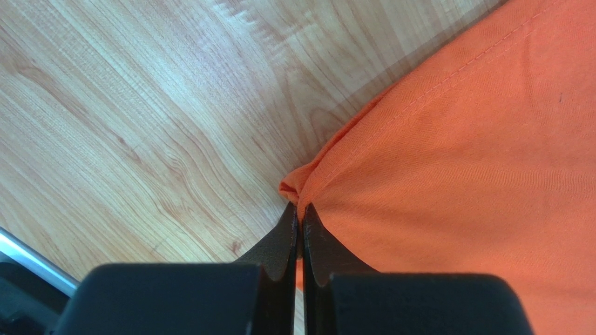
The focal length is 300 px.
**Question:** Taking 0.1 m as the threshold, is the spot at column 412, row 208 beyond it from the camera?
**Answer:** yes

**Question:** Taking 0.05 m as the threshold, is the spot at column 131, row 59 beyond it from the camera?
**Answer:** yes

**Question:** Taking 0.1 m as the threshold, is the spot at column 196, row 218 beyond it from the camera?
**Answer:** yes

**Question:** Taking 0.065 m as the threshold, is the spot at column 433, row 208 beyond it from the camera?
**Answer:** yes

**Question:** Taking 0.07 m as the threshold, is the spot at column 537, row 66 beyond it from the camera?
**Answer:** yes

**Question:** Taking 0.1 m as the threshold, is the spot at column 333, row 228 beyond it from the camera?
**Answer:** yes

